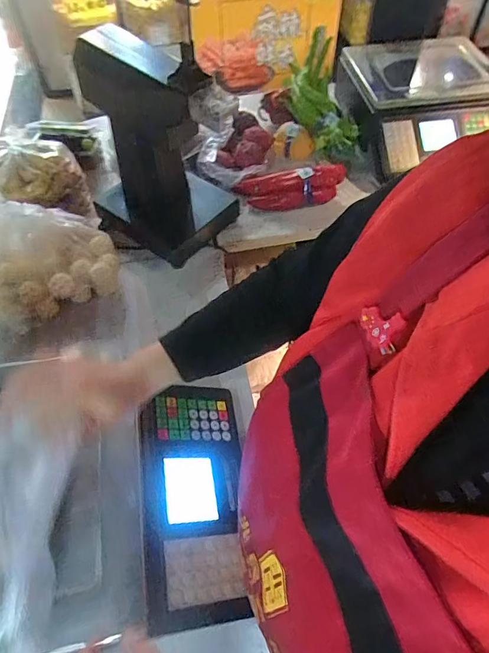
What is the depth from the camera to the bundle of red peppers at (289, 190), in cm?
99.2
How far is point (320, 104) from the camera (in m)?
1.08
